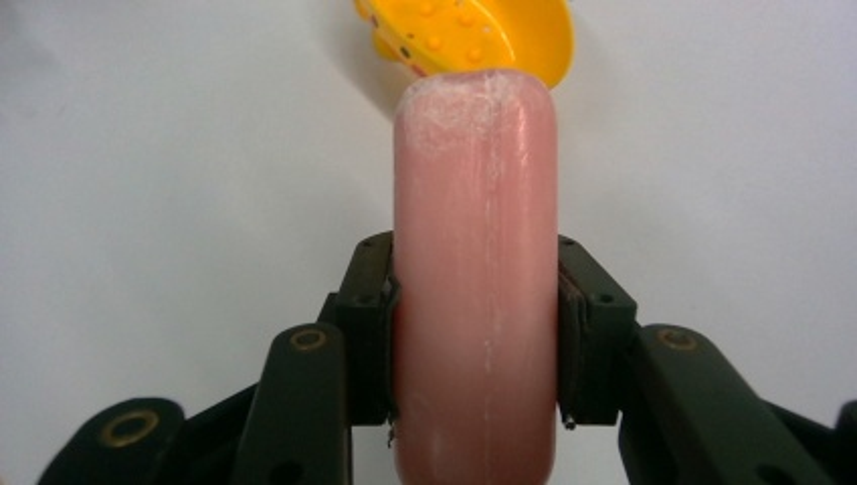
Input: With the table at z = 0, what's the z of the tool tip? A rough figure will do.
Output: about 99 mm
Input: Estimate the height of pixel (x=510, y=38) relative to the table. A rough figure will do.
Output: about 35 mm
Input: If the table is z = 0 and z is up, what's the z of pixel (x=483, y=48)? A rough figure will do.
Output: about 36 mm
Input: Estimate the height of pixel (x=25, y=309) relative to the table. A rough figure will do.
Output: about 0 mm
